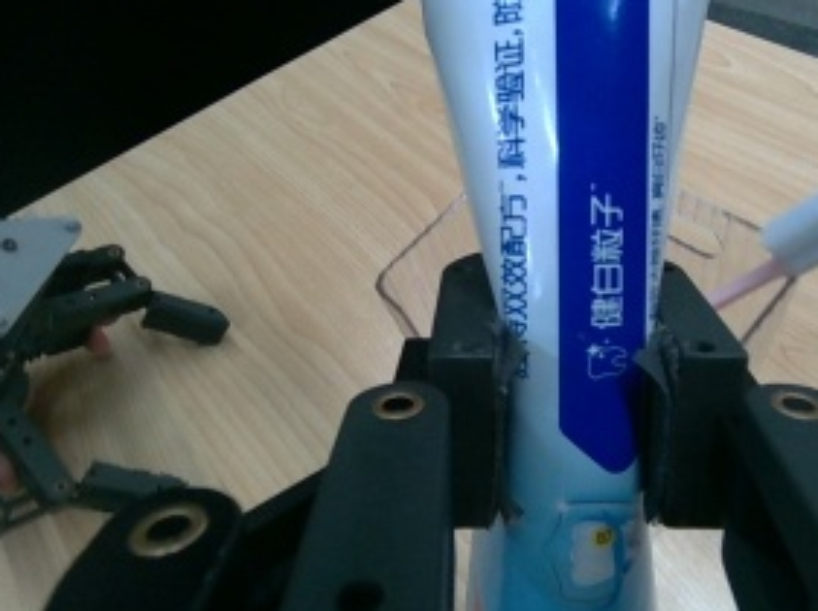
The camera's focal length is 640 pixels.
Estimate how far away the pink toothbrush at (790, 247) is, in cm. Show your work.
Real size ≈ 1.7 cm
Edges: (775, 219), (805, 272)
Size in the image = √((805 - 775)² + (272 - 219)²) = 61 px
Distance from the camera = focal length · real size / size in the image = 640 · 1.7 / 61 = 17.8 cm
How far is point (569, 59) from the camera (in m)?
0.069
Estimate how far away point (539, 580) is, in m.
0.083
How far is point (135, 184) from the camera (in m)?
0.457
